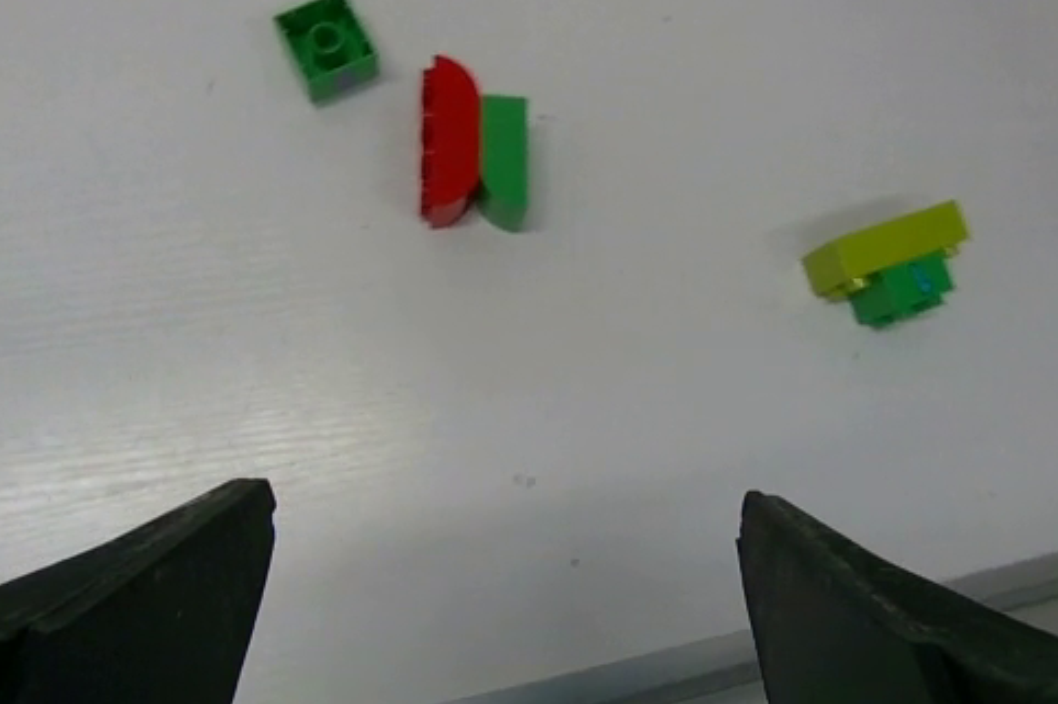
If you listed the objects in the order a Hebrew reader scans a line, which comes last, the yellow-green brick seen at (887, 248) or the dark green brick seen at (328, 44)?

The dark green brick.

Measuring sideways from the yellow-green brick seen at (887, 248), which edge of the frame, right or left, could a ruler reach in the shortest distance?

Right.

